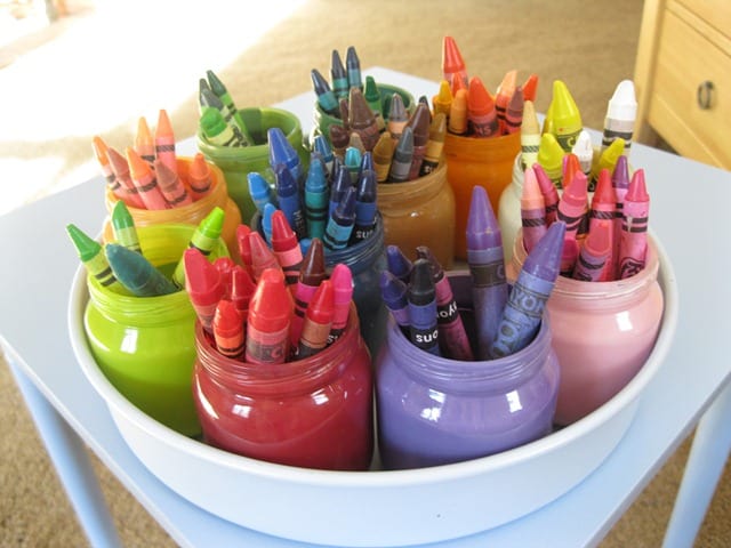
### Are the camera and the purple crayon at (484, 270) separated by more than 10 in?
Yes

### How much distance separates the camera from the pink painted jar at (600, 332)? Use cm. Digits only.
44.6

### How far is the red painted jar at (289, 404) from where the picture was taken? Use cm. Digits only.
41.6

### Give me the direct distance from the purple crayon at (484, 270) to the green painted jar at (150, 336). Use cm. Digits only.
13.3

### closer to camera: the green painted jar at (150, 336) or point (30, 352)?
green painted jar at (150, 336)

